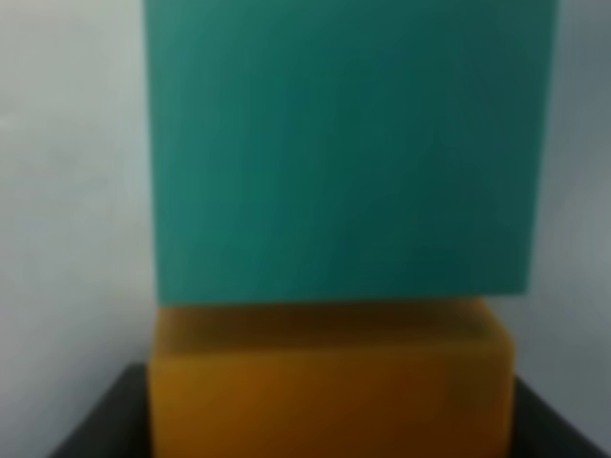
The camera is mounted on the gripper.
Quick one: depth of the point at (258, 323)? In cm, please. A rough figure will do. ~10 cm.
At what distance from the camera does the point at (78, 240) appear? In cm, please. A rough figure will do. ~12 cm.
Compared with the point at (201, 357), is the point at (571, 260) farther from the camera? Yes.
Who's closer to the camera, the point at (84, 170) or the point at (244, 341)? The point at (244, 341).
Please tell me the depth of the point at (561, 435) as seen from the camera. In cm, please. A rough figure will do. ~10 cm.
